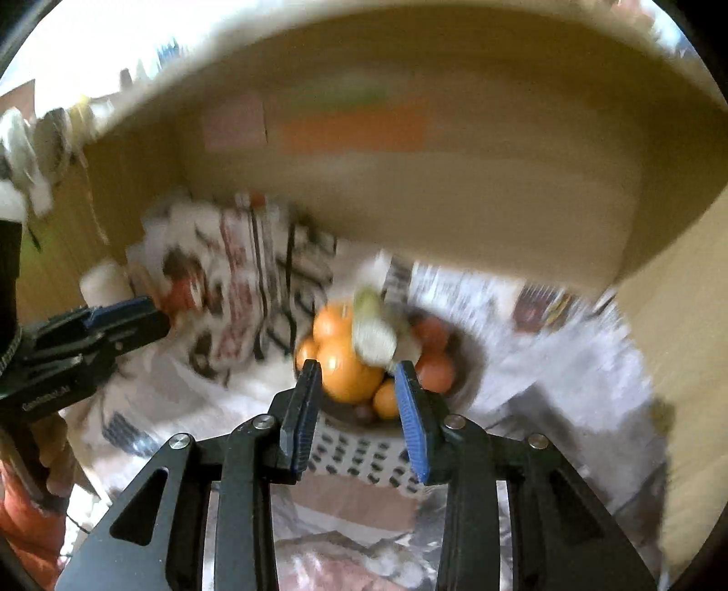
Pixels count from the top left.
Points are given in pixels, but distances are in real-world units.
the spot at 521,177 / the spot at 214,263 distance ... 444 mm
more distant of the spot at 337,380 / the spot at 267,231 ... The spot at 267,231
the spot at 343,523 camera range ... 170 mm
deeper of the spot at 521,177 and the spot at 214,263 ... The spot at 214,263
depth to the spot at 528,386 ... 259 mm
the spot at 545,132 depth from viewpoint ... 236 mm
